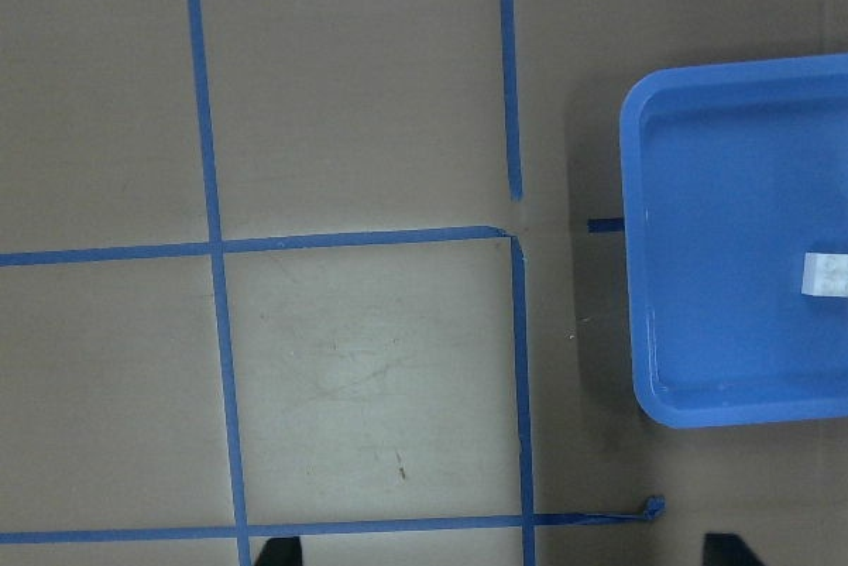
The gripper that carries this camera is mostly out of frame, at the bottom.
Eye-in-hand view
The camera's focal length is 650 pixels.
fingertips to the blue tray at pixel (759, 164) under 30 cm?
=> no
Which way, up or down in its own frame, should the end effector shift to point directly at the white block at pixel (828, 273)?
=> up
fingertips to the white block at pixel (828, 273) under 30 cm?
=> no
